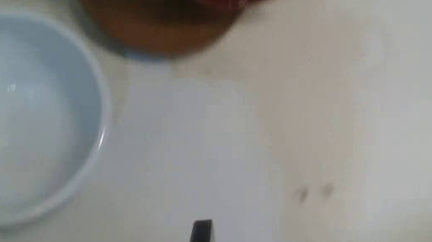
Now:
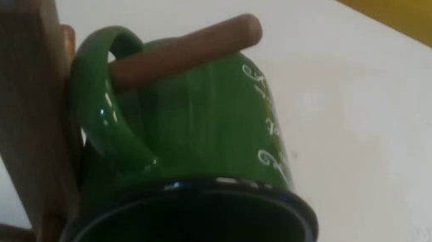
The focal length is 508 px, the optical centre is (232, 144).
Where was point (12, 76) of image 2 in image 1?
out of view
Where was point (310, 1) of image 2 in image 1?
out of view
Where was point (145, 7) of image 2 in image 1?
out of view
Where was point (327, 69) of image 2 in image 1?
out of view
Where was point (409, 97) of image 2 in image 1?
out of view
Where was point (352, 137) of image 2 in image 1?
out of view
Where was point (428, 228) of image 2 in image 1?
out of view
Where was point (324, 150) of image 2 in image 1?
out of view
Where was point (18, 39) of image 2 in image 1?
out of view
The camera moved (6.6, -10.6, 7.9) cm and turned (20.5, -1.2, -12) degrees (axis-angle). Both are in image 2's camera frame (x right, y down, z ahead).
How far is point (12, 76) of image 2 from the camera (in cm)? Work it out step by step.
In image 1: out of view, so can't triangulate
Depth by eye ~ 13.4 cm
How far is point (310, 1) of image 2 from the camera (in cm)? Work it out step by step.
In image 1: out of view, so can't triangulate
Depth by eye ~ 59.9 cm
